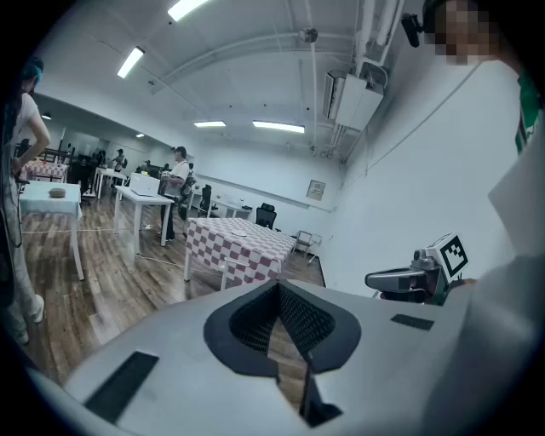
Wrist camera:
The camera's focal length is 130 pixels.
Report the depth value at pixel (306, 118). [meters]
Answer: about 2.51 m
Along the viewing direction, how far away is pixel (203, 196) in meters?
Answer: about 3.93 m
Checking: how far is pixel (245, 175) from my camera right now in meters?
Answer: about 4.20 m
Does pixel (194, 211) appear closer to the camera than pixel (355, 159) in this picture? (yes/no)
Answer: no
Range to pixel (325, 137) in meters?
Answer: about 2.85 m
